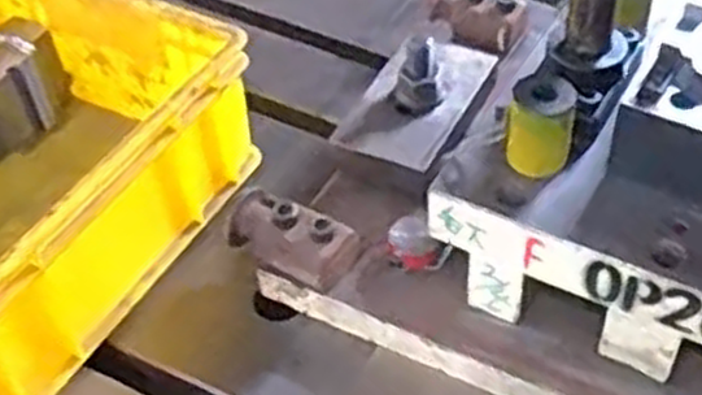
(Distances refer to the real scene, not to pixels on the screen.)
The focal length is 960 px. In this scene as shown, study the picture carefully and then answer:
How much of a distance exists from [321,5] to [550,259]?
51.8cm

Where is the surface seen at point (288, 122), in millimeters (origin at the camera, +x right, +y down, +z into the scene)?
(-54, -68, 912)

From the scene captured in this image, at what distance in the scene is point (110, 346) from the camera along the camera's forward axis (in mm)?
743

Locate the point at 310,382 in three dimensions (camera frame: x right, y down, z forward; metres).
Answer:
(-0.028, 0.133, 0.699)

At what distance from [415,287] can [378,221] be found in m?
0.088

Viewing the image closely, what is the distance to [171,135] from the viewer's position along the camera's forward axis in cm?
73.3

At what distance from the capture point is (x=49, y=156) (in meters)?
0.937

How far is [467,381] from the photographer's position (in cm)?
66.4

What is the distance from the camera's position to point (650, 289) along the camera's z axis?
575mm

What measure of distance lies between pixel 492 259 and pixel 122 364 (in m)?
0.288

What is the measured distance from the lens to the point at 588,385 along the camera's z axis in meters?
0.626

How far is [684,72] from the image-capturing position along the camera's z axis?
0.600 metres

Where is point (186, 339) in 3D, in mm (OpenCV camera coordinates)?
(-121, 107, 744)

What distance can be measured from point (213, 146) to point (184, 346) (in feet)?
0.552

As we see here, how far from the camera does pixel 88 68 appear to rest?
0.898 meters

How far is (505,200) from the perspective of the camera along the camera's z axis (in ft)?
2.060

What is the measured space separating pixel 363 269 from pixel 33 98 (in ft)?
1.210

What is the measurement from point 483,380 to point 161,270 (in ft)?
0.903
